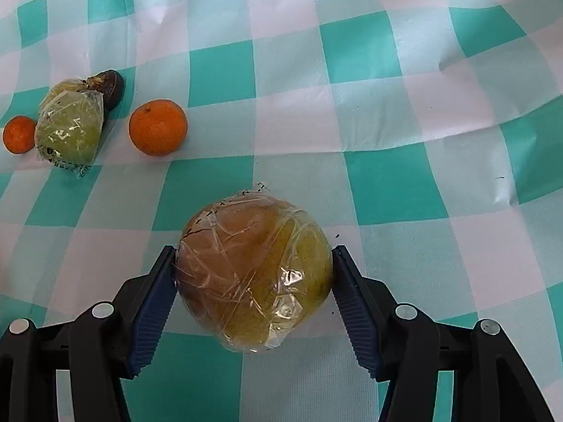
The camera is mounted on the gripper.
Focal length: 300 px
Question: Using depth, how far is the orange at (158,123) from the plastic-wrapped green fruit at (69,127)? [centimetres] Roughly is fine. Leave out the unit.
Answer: 7

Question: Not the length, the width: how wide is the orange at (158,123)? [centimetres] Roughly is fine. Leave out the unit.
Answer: 4

